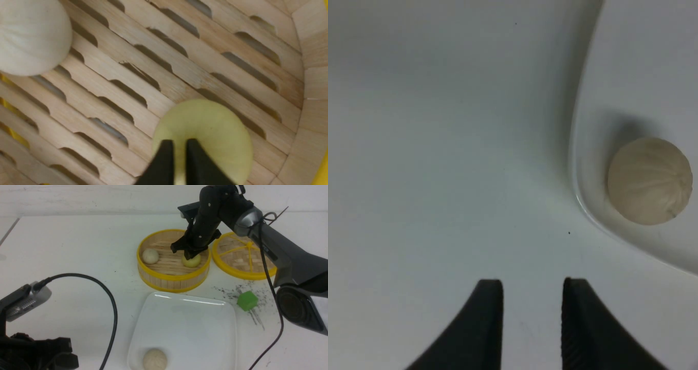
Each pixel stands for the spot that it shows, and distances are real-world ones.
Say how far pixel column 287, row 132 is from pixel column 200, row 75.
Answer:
approx. 73 mm
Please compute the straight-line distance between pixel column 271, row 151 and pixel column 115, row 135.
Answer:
approx. 110 mm
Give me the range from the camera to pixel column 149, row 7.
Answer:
approx. 164 mm
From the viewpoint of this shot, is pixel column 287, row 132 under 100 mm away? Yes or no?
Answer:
no
